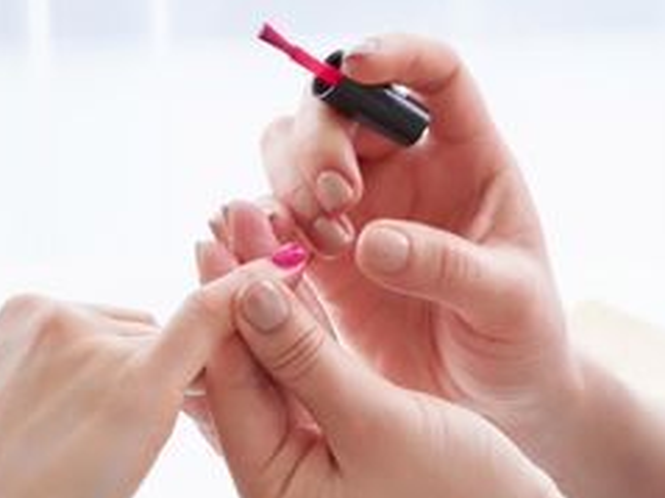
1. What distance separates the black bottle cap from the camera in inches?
42.7
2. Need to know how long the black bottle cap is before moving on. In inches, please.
1.4
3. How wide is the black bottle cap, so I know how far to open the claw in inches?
0.5
